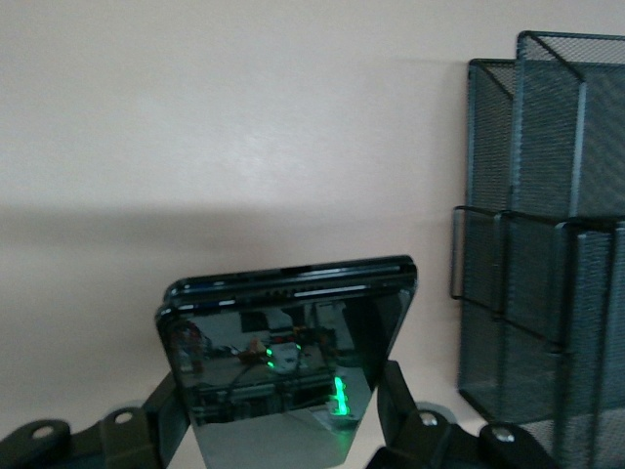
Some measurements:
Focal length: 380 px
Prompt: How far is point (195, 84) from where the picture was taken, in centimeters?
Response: 30.8 cm.

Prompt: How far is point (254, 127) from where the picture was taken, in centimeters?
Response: 32.1 cm or so.

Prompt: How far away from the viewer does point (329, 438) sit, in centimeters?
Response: 15.1 cm or so.

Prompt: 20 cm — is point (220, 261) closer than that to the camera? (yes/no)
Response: no

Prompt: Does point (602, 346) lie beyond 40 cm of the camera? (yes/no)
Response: no

